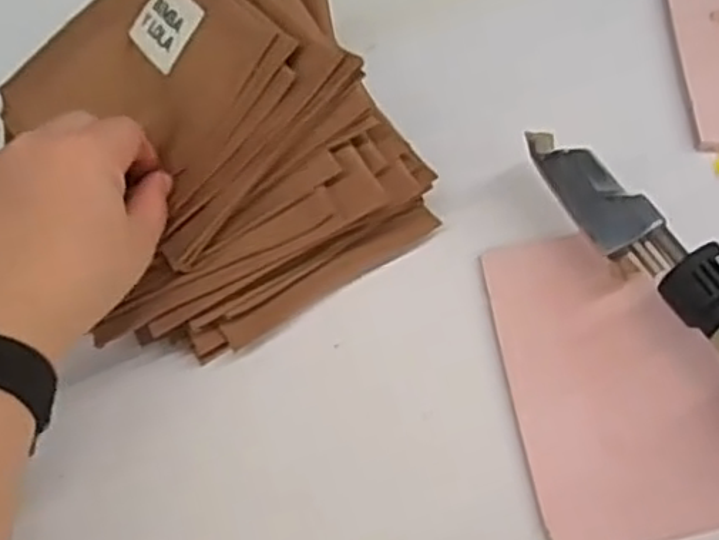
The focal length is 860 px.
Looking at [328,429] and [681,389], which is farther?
[328,429]

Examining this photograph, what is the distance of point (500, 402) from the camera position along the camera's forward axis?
44.4 cm

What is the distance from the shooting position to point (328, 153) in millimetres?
438

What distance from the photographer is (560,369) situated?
0.438 meters

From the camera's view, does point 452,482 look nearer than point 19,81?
Yes

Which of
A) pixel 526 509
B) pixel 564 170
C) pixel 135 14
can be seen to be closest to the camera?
pixel 526 509

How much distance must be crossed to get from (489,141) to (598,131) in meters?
0.071

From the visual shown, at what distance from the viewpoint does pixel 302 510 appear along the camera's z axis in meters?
0.460

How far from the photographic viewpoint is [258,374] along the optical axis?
1.587 feet

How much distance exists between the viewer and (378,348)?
47.6cm

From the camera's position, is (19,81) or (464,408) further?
(19,81)

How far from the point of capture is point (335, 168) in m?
0.436

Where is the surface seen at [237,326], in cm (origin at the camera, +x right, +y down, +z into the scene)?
(-6.4, 3.0, 45.8)

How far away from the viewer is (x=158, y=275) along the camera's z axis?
1.444 feet

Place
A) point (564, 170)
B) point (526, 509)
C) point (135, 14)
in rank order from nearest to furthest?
1. point (526, 509)
2. point (564, 170)
3. point (135, 14)

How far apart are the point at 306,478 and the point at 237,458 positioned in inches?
1.59

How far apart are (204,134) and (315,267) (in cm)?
8.9

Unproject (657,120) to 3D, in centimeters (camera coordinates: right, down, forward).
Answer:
(19.0, -9.6, 54.1)

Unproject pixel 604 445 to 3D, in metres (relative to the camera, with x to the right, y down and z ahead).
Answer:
(0.123, 0.088, 0.424)

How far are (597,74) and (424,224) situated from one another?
17.2cm

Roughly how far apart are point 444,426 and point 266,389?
0.337ft

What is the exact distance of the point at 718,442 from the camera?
0.420 metres

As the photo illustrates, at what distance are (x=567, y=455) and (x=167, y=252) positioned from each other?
224mm
